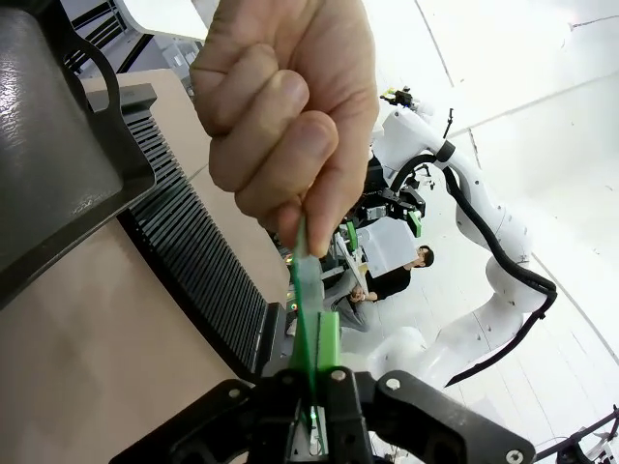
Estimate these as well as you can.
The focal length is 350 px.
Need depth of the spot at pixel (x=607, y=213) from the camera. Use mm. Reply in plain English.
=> Depth: 3010 millimeters.
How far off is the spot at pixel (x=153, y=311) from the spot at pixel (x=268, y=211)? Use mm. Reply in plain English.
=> Around 295 millimeters, point to point.
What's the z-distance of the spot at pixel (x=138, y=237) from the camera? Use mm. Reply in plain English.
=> That's 398 millimeters.
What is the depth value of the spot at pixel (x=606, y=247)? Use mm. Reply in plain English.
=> Depth: 2744 millimeters.
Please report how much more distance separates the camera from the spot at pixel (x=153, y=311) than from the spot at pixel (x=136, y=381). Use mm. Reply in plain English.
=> Around 73 millimeters deeper.
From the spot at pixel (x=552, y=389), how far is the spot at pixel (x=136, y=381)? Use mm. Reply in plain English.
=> About 3074 millimeters.
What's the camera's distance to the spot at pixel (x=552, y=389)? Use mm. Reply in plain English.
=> Close to 2189 millimeters.
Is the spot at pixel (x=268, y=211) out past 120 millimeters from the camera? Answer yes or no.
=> Yes.
